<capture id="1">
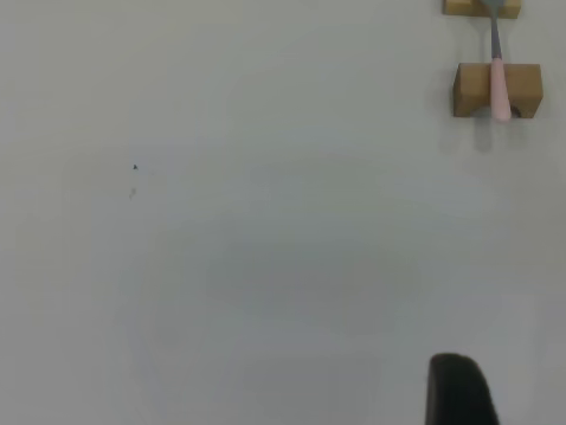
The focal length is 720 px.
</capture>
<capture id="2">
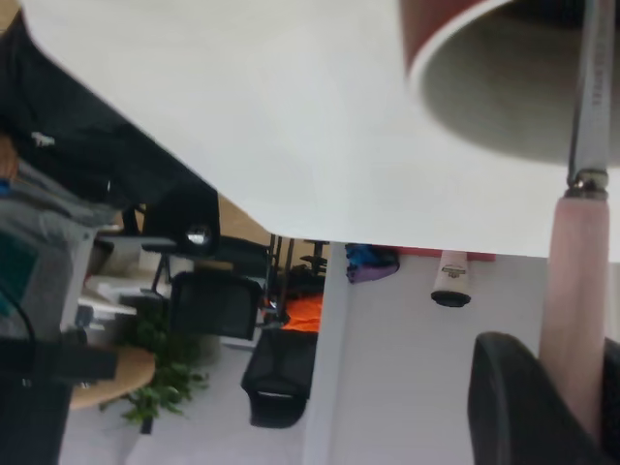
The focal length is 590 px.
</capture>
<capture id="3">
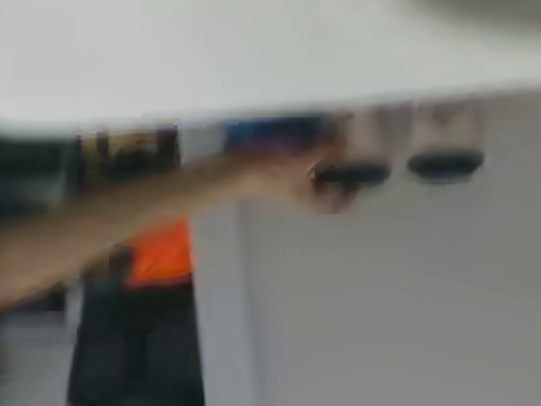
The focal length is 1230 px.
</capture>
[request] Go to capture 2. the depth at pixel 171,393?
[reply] 497.4 cm or so.
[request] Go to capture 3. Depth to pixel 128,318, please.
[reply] About 347.0 cm from the camera.
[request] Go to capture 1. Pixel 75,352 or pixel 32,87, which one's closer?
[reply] That would be pixel 75,352.
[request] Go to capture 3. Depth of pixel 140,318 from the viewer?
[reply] Looks like 346.1 cm.
